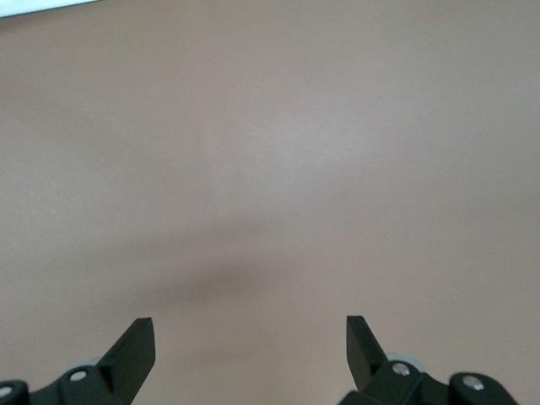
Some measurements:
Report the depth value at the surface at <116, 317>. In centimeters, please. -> 59.7
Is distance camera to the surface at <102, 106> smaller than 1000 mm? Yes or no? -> yes
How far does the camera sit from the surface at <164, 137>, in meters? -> 0.576
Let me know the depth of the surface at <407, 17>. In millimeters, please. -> 562
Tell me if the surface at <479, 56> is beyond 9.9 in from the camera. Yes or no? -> yes
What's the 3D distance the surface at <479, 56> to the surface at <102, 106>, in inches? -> 26.4
